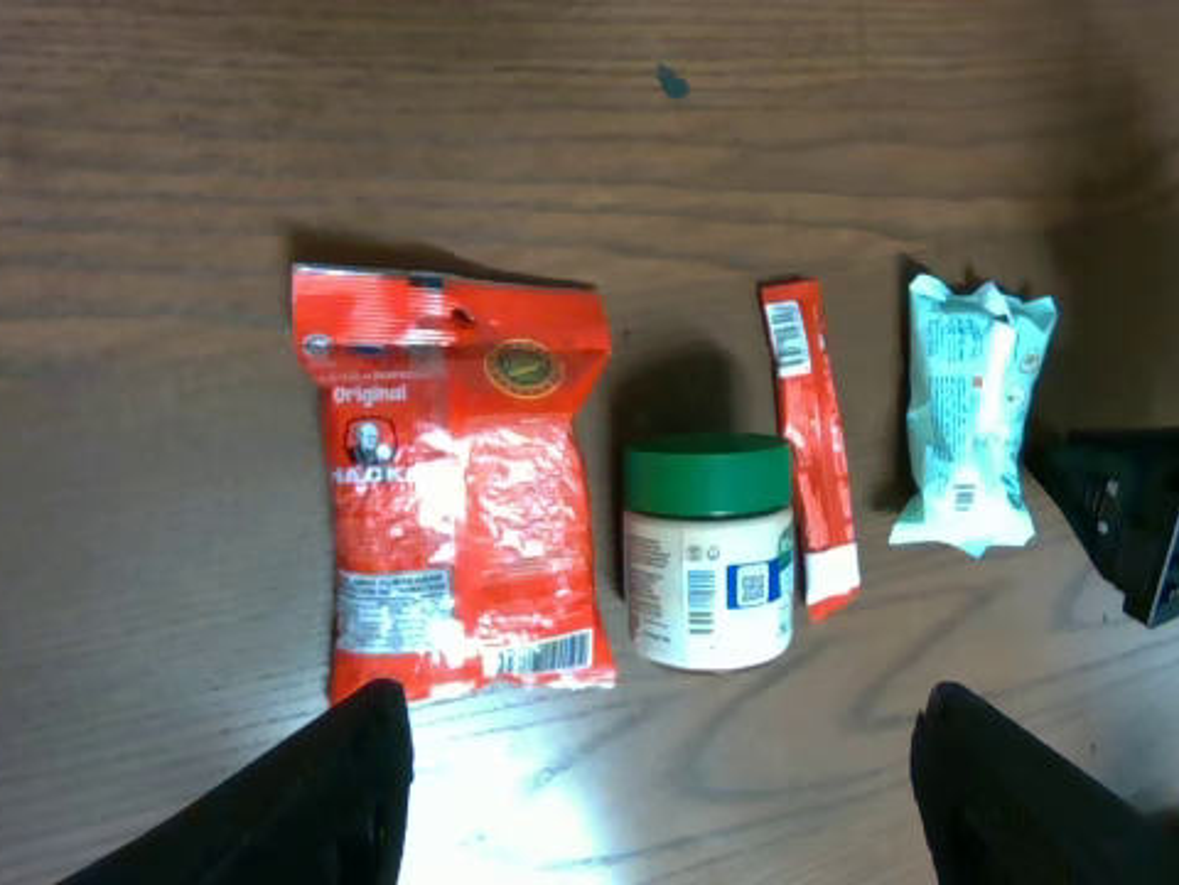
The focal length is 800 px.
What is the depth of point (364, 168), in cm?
29.1
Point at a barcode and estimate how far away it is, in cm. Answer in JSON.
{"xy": [789, 345], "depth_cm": 35.7}
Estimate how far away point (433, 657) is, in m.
0.292
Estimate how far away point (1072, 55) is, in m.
0.406
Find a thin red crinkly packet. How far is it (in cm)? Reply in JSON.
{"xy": [450, 360], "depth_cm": 28.5}
